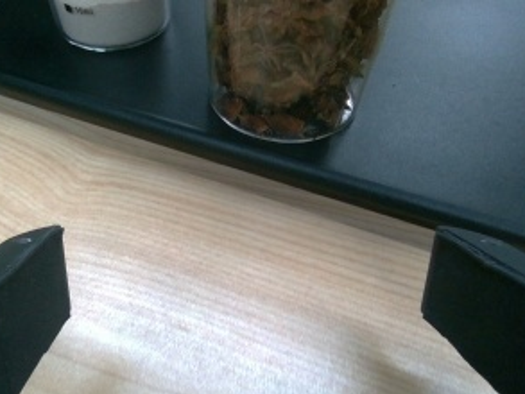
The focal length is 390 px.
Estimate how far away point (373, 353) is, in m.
0.110
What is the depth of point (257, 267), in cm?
12.7
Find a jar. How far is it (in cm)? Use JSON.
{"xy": [291, 47], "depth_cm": 12.4}
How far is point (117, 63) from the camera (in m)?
0.180
